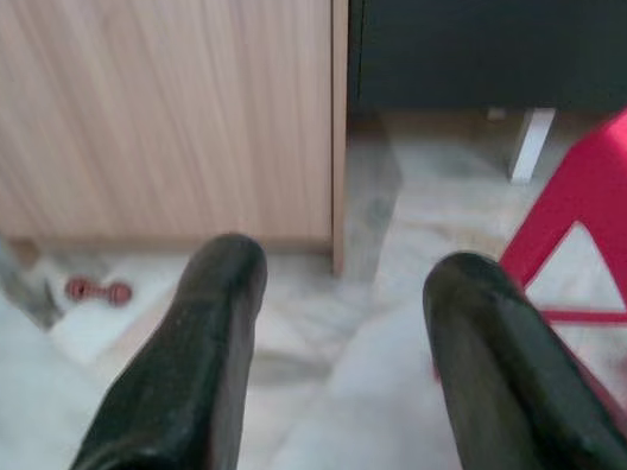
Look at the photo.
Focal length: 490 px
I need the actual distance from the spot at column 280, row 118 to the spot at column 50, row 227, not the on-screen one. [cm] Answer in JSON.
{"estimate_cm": 42.9}

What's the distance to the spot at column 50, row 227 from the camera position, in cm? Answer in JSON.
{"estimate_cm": 75.8}

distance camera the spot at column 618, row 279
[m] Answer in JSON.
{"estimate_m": 0.309}

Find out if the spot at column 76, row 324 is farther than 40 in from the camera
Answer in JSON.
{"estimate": false}

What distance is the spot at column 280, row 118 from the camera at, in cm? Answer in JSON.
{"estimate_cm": 60.3}

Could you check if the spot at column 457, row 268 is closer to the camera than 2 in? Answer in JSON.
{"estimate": false}

